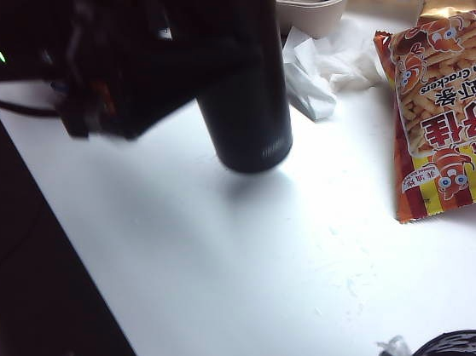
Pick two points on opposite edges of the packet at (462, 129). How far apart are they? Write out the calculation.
True span ≈ 14.8 cm
Edge pixels: (448, 18), (472, 203)
Span in the image = √((472 - 448)² + (203 - 18)²) = 187 px
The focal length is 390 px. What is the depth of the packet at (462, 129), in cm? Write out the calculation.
Depth = focal length · true span / span in the image = 390 · 14.8 / 187 = 30.9 cm
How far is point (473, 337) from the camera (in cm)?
16.9
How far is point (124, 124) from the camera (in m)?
0.209
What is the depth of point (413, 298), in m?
0.275
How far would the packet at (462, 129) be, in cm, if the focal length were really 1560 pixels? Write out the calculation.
Depth = focal length · true span / span in the image = 1560 · 14.8 / 187 = 123.5 cm
